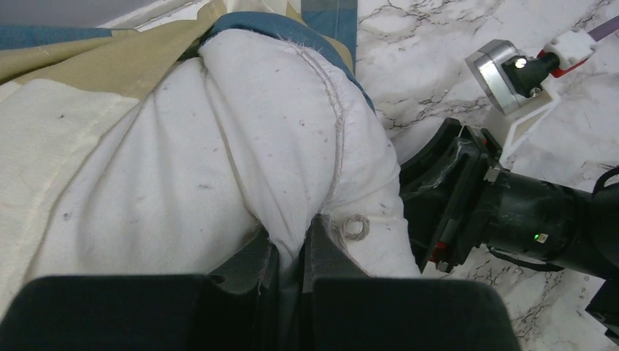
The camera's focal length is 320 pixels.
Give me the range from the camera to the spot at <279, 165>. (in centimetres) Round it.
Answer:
12 centimetres
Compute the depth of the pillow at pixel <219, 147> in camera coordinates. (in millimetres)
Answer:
128 millimetres
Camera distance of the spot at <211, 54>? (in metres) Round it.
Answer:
0.14 metres
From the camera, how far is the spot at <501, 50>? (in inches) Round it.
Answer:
7 inches
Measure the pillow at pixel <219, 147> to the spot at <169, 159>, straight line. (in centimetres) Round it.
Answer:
2 centimetres
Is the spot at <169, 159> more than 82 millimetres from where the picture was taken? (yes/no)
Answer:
yes
